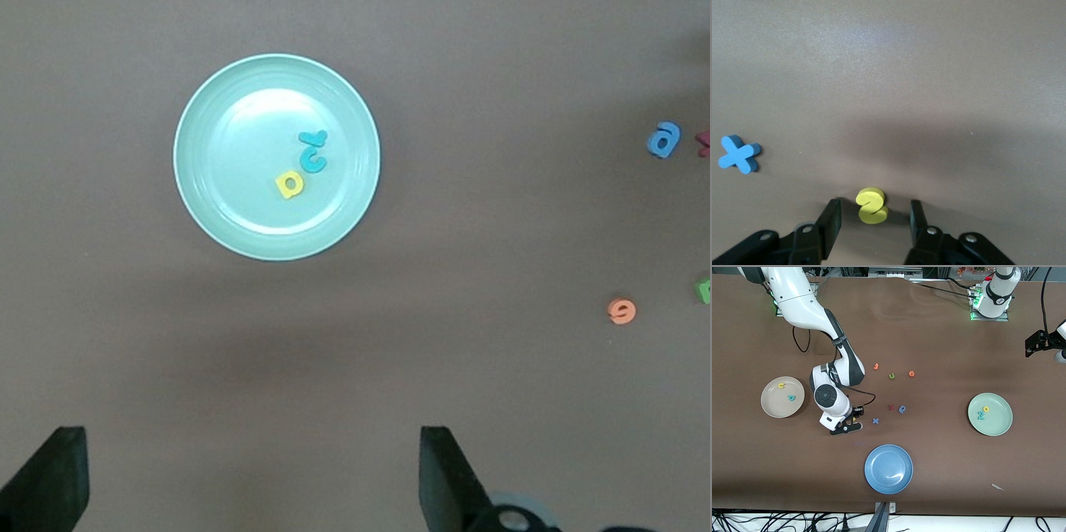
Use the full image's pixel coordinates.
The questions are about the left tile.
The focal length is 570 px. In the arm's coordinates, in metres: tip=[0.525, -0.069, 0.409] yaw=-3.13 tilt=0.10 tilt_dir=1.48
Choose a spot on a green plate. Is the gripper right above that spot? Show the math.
Green plate: pixel (215, 196)
Going straight down, the gripper lands at: (285, 212)
Offset right in the picture: about -0.069 m
Offset up in the picture: about 0.017 m
Picture right, in the arm's axes = (cos(yaw), sin(yaw)) = (cos(-3.13), sin(-3.13)) = (-1.000, -0.012)
Picture up, in the arm's axes = (-sin(yaw), cos(yaw)) = (0.012, -1.000)
Move = offset right * picture right + offset up * picture up = -0.069 * (-1.000, -0.012) + 0.017 * (0.012, -1.000) = (0.069, -0.016) m
Target = tip + move = (0.525, -0.069) + (0.069, -0.016) = (0.594, -0.085) m
Distance to move = sqrt(0.069^2 + (-0.016)^2) = 0.071 m
Lined up (within 0.02 m)? 0.071 >= 0.02, so no
